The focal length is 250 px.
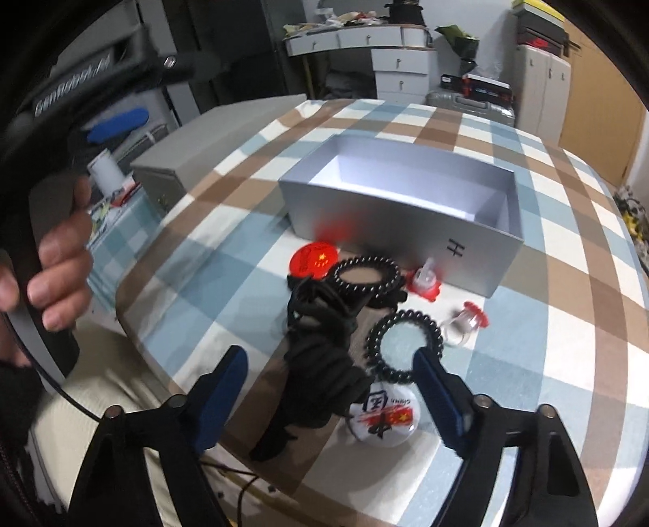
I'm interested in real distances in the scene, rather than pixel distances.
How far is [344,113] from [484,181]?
0.388 m

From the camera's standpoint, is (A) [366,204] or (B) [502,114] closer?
(A) [366,204]

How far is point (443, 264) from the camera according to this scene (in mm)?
169

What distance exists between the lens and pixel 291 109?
44.4 cm

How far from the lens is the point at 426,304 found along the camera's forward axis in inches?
6.82

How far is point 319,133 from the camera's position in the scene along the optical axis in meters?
0.383

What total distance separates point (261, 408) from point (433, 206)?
9.32 inches

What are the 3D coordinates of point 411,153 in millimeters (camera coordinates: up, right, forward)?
(122, 76, 207)

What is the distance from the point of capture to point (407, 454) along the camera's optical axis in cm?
11.7

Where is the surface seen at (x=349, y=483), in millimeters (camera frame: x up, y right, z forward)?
(-118, 10, 111)

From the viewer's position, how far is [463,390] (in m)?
0.074

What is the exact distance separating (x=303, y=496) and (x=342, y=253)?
187 mm

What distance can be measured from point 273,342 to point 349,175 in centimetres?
19.7

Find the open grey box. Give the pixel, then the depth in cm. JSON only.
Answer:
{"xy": [399, 206], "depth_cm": 15.3}

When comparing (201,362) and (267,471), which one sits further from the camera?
(201,362)

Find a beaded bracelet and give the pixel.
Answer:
[404, 344]

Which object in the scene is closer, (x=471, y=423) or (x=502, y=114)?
(x=471, y=423)

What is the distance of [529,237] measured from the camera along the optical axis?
0.192m

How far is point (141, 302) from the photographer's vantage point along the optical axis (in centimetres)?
21.8
